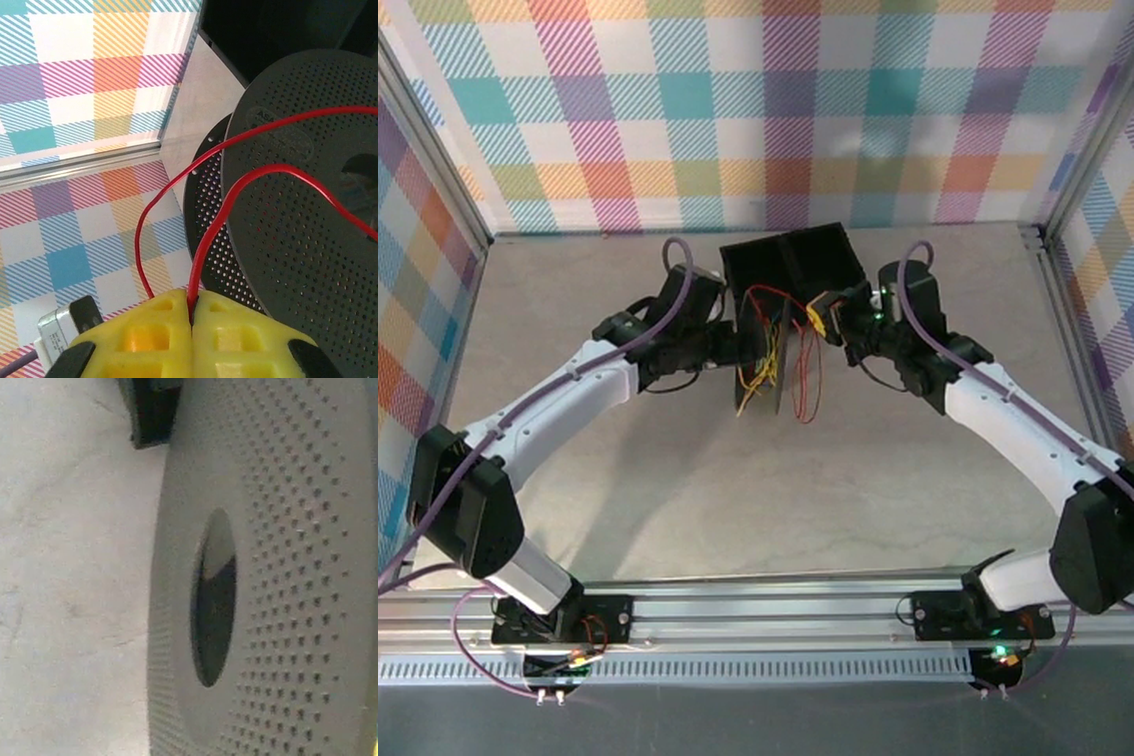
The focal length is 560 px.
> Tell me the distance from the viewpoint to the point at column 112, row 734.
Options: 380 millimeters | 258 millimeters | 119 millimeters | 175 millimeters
258 millimeters
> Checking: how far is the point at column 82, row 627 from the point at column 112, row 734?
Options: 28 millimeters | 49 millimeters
49 millimeters
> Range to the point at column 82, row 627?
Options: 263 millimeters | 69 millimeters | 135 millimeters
263 millimeters
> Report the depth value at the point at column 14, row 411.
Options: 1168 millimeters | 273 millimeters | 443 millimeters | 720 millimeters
273 millimeters
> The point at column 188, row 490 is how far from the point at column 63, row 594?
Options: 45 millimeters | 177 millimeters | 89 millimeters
89 millimeters
